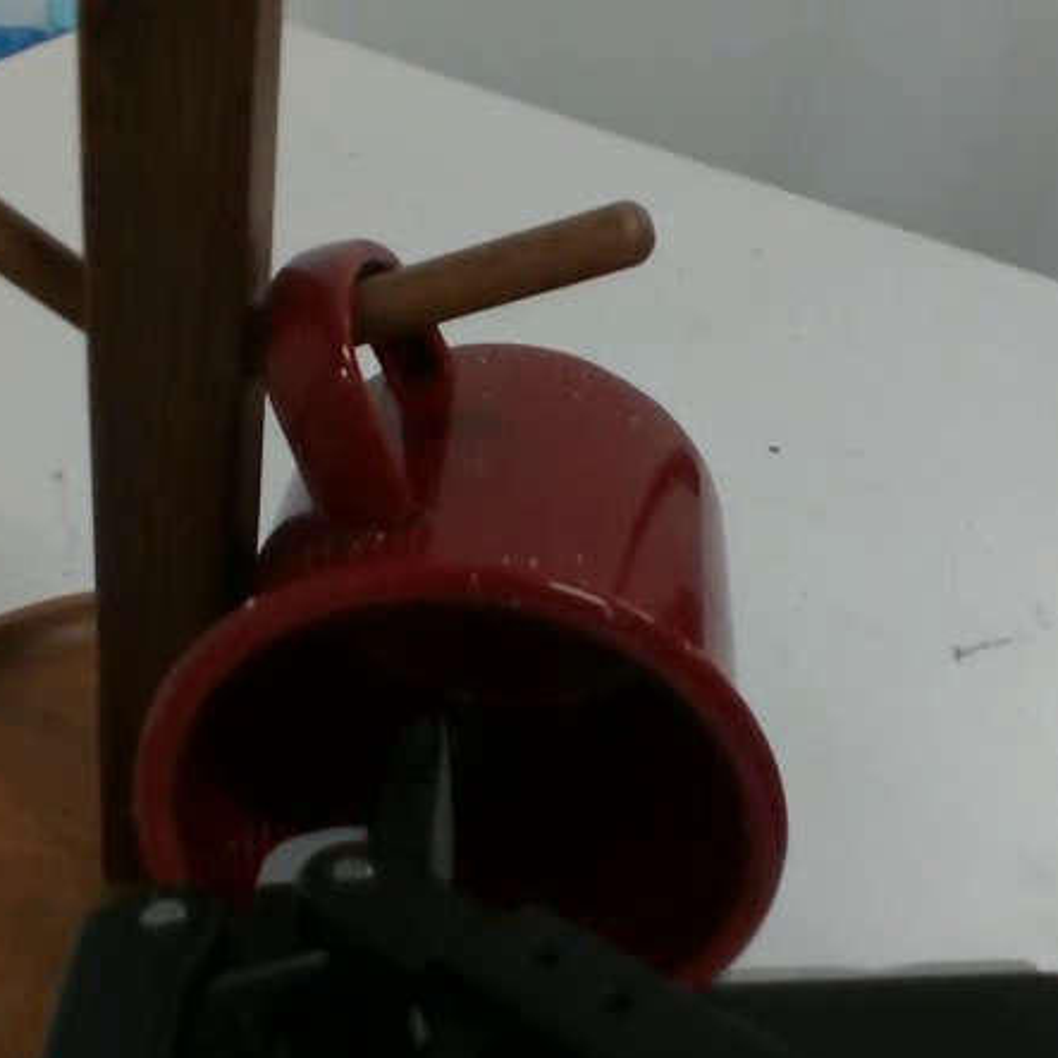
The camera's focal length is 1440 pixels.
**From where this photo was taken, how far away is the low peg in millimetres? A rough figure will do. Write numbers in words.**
Two hundred seven millimetres.

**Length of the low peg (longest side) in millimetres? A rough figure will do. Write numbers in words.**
Forty-five millimetres.

